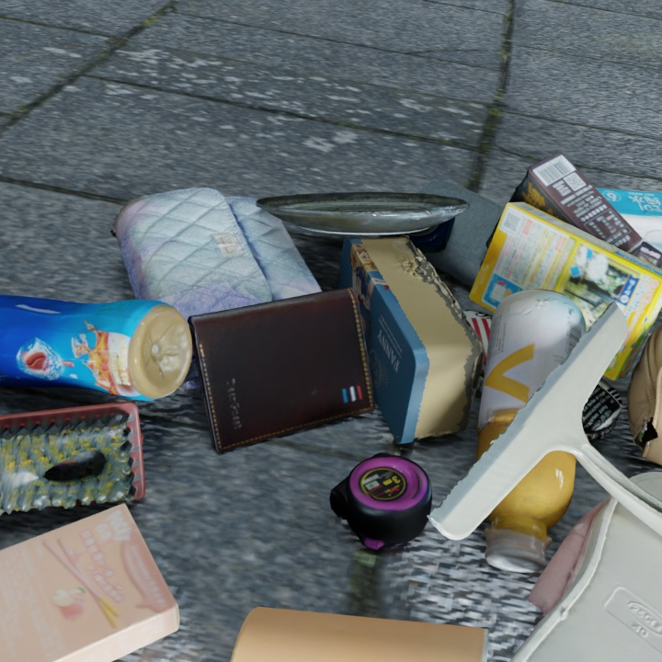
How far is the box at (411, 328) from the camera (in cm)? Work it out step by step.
Edges: (386, 238), (447, 435)
Actual size ~ 15.5 cm
Apparent size = sqrt((447 - 386)**2 + (435 - 238)**2) = 206 px
Focal length ~ 840 px
Distance = focal length * actual size / apparent size = 840 * 15.5 / 206 = 63.2 cm
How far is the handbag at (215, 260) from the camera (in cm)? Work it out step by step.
Edges: (124, 267), (289, 233)
Actual size ~ 13.5 cm
Apparent size = sqrt((289 - 124)**2 + (267 - 233)**2) = 168 px
Distance = focal length * actual size / apparent size = 840 * 13.5 / 168 = 67.5 cm
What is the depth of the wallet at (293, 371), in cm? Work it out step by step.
Edges: (201, 388), (367, 356)
Actual size ~ 12.0 cm
Apparent size = sqrt((367 - 201)**2 + (388 - 356)**2) = 169 px
Distance = focal length * actual size / apparent size = 840 * 12.0 / 169 = 59.6 cm
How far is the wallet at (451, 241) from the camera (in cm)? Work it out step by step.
Edges: (466, 189), (435, 267)
Actual size ~ 8.2 cm
Apparent size = sqrt((466 - 435)**2 + (267 - 189)**2) = 84 px
Distance = focal length * actual size / apparent size = 840 * 8.2 / 84 = 82.0 cm
